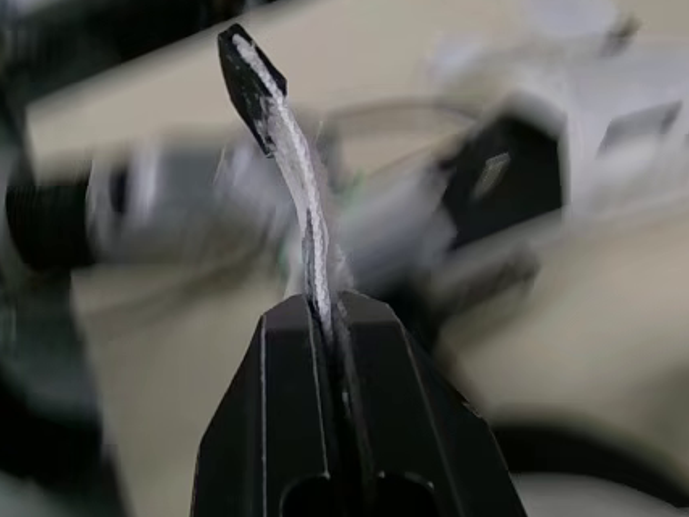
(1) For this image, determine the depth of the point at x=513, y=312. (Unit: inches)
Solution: ~12.5 inches
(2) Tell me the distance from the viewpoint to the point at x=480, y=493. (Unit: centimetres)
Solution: ~6.3 centimetres
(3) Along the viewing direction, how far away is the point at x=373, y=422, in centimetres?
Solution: ~6.6 centimetres
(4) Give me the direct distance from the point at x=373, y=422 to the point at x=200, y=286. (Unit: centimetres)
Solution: ~33.6 centimetres
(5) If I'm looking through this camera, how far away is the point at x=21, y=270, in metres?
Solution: ~0.329 metres
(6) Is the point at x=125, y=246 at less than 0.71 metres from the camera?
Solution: Yes
